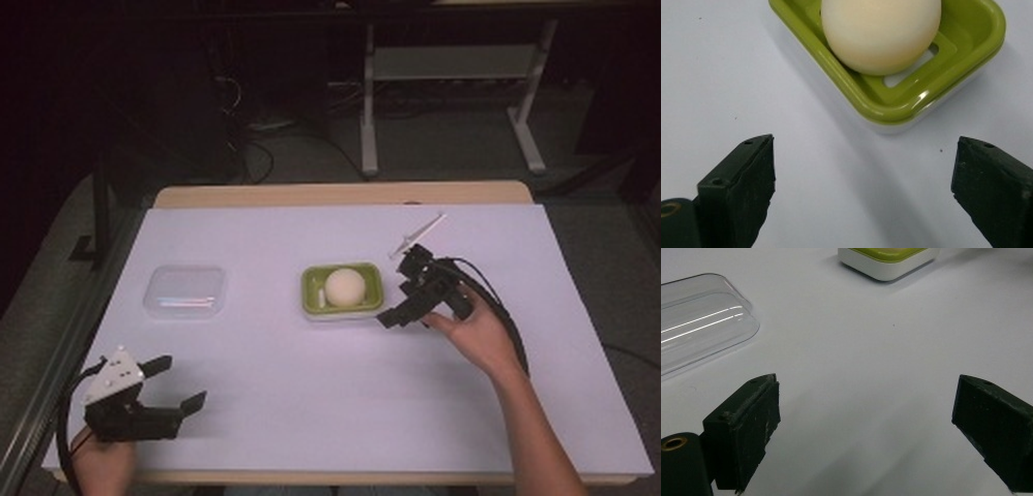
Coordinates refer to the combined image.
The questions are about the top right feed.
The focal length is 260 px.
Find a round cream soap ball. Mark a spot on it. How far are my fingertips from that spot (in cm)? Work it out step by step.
Where the fingertips would meet: pixel (858, 145), depth ≈ 11.2 cm
Round cream soap ball: pixel (880, 28), depth ≈ 13.3 cm
Ahead = object depth - fingertip depth = 13.3 - 11.2 = 2.1 cm
Right of the fingertips ≈ 1.3 cm
Down from the fingertips ≈ -5.9 cm
Straight-line distance = √(ahead² + right² + down²) = √(2.1² + 1.3² + (-5.9)²) = 6.4 cm
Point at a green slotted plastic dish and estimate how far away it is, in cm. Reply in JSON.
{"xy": [969, 54], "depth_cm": 13.5}
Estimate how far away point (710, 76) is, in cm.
19.5
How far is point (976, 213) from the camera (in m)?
0.081
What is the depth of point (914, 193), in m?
0.151
